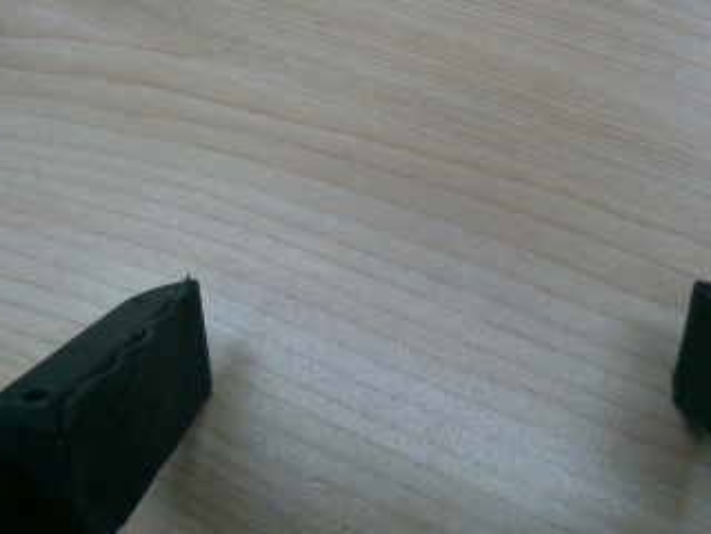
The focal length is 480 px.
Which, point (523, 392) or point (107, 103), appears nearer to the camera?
point (523, 392)

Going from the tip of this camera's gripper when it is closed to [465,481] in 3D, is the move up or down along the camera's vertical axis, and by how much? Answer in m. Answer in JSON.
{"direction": "down", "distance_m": 0.030}

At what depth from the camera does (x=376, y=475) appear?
0.087 metres

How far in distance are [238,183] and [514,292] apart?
7.0cm

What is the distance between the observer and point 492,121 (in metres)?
0.123

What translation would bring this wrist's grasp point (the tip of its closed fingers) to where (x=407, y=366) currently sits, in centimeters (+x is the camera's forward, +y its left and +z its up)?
(-1.5, 0.8, -1.1)

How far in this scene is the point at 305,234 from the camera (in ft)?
0.367

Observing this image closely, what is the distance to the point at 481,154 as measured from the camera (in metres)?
0.119

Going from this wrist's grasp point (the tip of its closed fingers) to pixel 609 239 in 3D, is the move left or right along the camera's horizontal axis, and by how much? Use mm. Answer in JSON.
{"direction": "right", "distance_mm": 39}

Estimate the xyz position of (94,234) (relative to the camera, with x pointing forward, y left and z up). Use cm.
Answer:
(11.6, 6.0, 0.7)

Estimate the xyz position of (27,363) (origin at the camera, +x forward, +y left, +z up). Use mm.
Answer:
(103, 66, -20)

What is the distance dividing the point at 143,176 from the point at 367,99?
60mm

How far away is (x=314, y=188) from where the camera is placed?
0.118m

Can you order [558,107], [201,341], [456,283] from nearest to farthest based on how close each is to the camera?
[201,341], [456,283], [558,107]

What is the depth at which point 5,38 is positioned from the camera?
0.151 meters

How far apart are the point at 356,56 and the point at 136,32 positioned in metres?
0.067

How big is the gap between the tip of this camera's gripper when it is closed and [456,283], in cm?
1.0

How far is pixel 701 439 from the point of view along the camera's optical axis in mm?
84

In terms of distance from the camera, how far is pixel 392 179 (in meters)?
0.117

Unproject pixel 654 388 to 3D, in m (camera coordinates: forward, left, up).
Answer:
(0.089, -0.059, -0.024)

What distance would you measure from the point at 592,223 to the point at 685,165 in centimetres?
3.2

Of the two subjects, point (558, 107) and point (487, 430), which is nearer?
point (487, 430)

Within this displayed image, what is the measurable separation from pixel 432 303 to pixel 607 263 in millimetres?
41

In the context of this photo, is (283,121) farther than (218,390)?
Yes

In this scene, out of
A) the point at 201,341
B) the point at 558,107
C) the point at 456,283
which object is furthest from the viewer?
the point at 558,107

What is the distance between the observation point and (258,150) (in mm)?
124

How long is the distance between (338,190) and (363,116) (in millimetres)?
24
